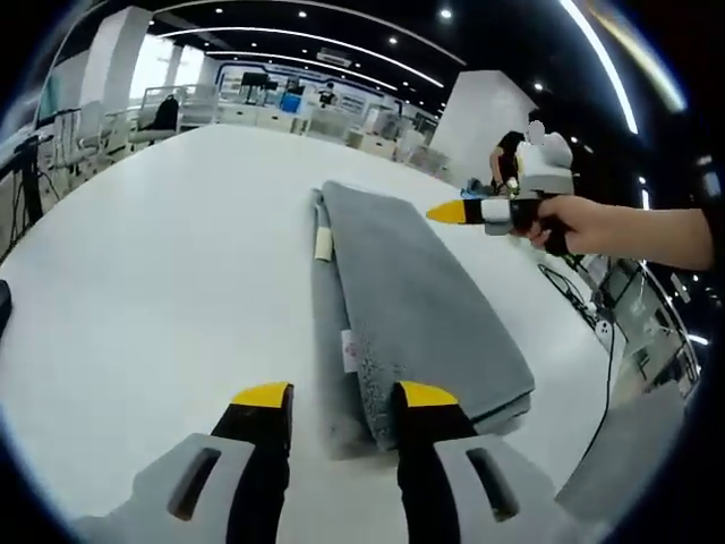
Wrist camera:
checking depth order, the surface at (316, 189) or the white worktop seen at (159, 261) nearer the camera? The white worktop seen at (159, 261).
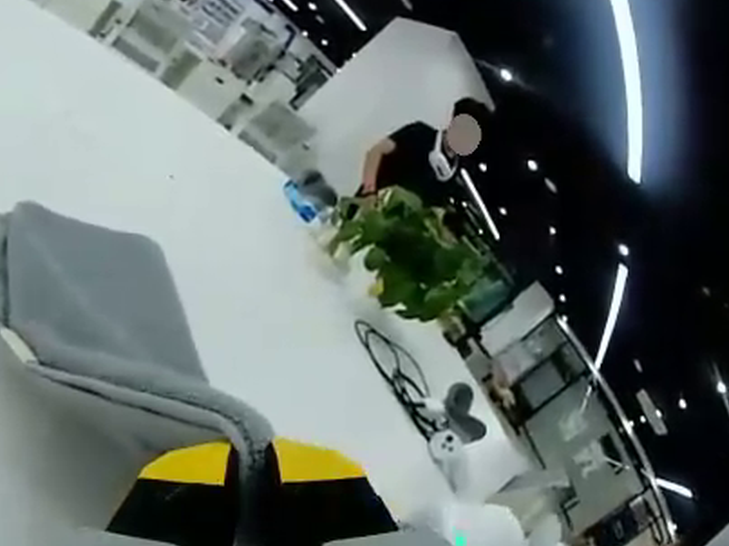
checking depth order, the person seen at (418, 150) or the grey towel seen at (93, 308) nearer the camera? The grey towel.
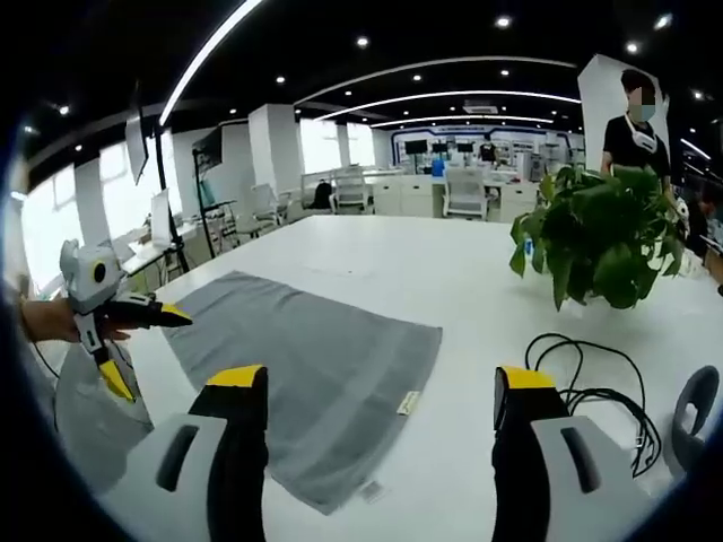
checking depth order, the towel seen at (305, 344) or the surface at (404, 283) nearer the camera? The towel seen at (305, 344).
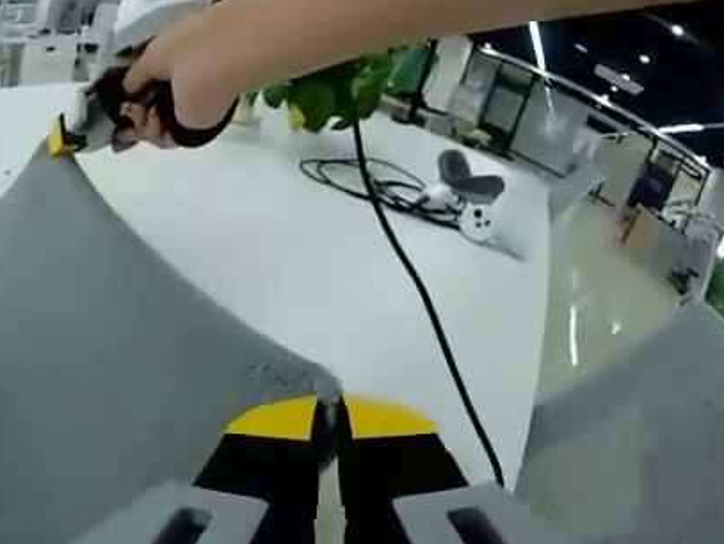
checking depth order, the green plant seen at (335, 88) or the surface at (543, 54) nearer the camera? The green plant seen at (335, 88).
